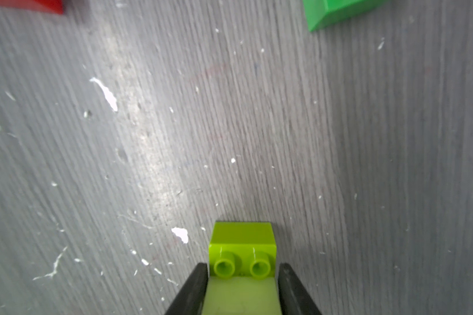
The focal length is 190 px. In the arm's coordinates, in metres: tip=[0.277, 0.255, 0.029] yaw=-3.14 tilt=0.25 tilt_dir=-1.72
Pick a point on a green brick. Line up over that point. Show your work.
Green brick: at (241, 248)
Where the gripper would land: (251, 272)
Gap right in the image ~ -0.005 m
Gap up in the image ~ 0.017 m
Image right, in the arm's axes = (cos(yaw), sin(yaw)) = (cos(-3.14), sin(-3.14)) = (-1.000, -0.002)
Image up, in the arm's axes = (-sin(yaw), cos(yaw)) = (0.002, -1.000)
Move = gap right * image right + gap up * image up = -0.005 * (-1.000, -0.002) + 0.017 * (0.002, -1.000) = (0.005, -0.017) m
Target = tip + move = (0.277, 0.255) + (0.005, -0.017) = (0.282, 0.238) m
Distance to move = sqrt(0.005**2 + (-0.017)**2) = 0.018 m
Lined up before moving (within 0.02 m)? 0.018 < 0.02, so yes
